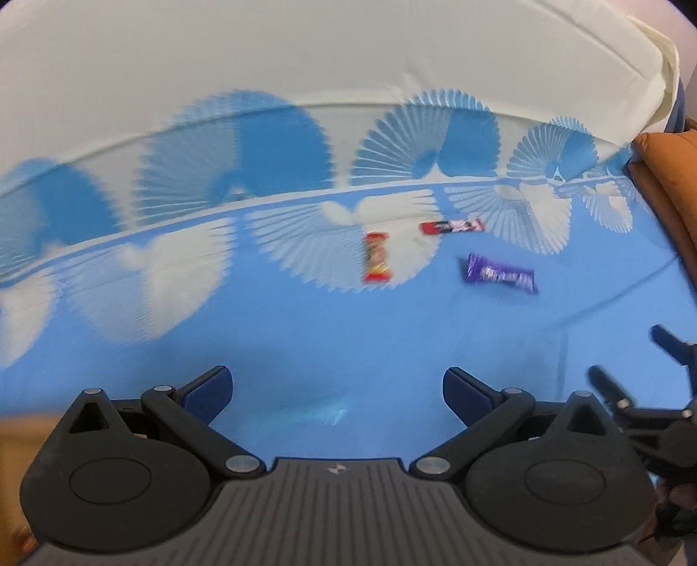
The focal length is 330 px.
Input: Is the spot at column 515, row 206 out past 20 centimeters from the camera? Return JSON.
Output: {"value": true}
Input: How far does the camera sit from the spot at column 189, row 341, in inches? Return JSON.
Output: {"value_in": 13.6}
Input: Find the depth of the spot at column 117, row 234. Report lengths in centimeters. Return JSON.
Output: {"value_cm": 37.7}
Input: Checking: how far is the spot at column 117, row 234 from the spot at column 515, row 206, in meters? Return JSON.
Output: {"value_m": 0.625}
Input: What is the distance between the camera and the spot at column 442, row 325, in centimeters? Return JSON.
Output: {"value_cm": 37.5}
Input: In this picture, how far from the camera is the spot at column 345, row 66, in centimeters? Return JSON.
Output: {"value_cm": 32.1}
